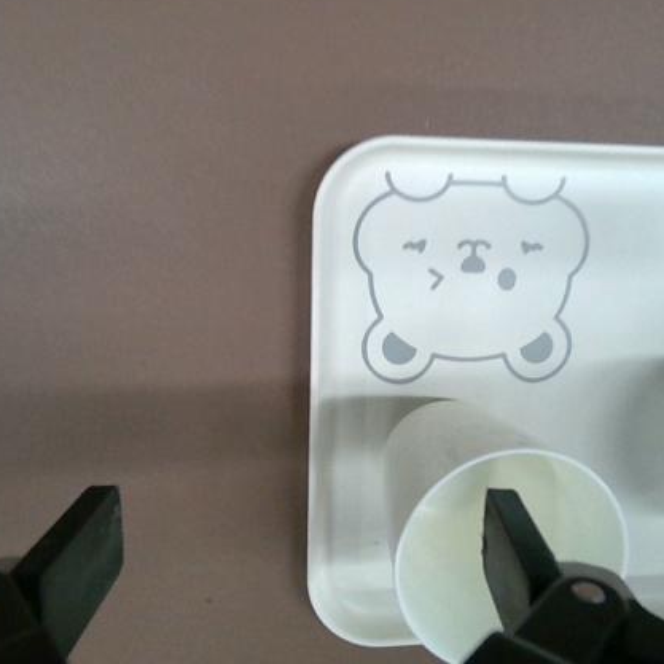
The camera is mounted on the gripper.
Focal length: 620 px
**Question:** A hand reaching in from which edge of the photo is more likely to knock the tray @ (642, 269), left or right?
**Answer:** right

**Question:** Which direction, right or left, do you sweep the cup @ (451, 453) to get it farther from the gripper, as the camera sees it?
**Answer:** right

